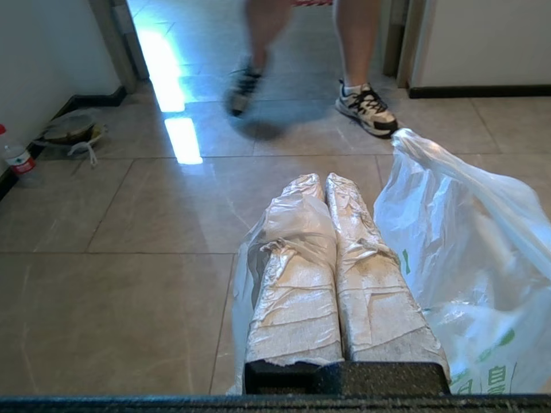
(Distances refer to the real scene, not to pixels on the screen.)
How far is the spot at (46, 182) located from the spot at (524, 59)?
=> 5.7 feet.
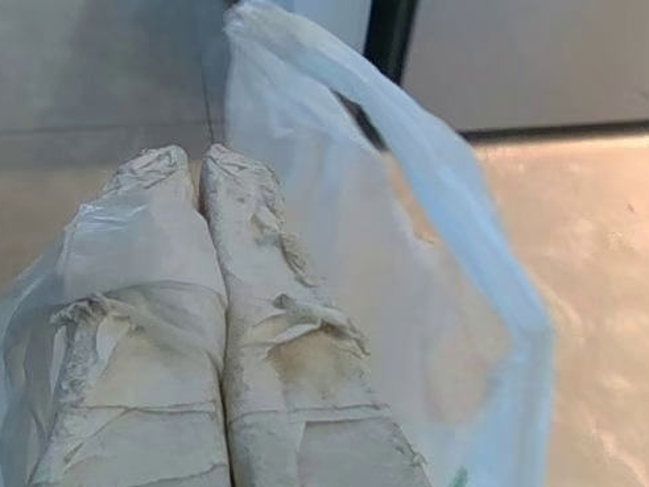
How far is the spot at (607, 231) located from the spot at (1, 155)?
=> 2.6 feet.
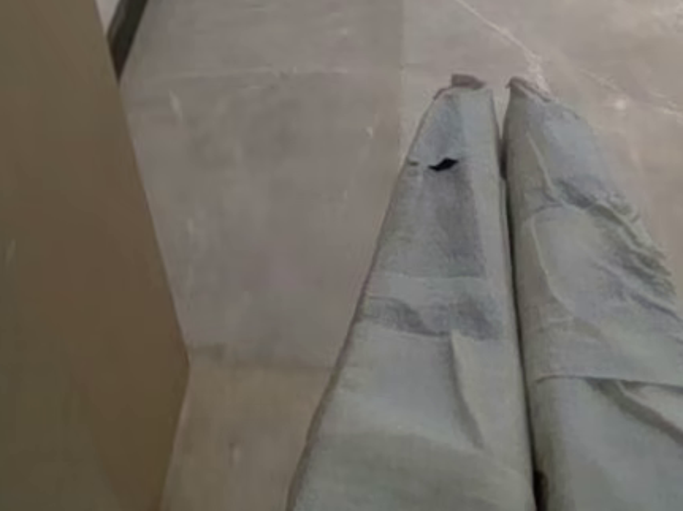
How far is the spot at (292, 263) located from the spot at (5, 437)?
=> 1.9 feet.
